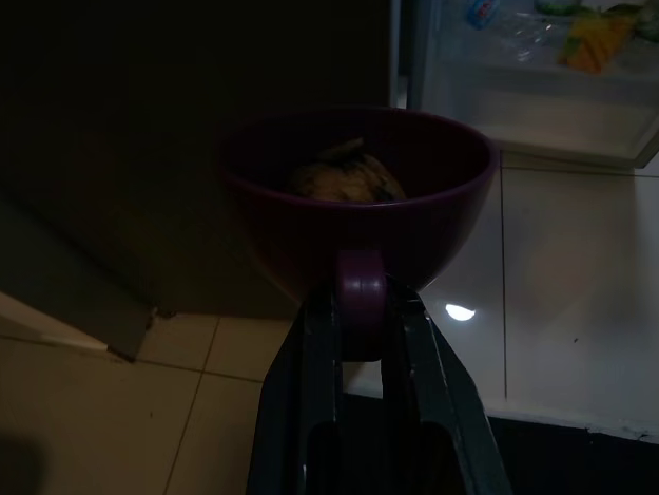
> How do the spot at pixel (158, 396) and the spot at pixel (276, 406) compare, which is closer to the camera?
the spot at pixel (276, 406)
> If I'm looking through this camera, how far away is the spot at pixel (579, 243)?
89.5 cm
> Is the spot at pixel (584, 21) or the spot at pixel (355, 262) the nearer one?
the spot at pixel (355, 262)
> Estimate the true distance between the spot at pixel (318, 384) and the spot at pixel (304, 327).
1.6 cm
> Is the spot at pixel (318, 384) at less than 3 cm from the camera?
nope
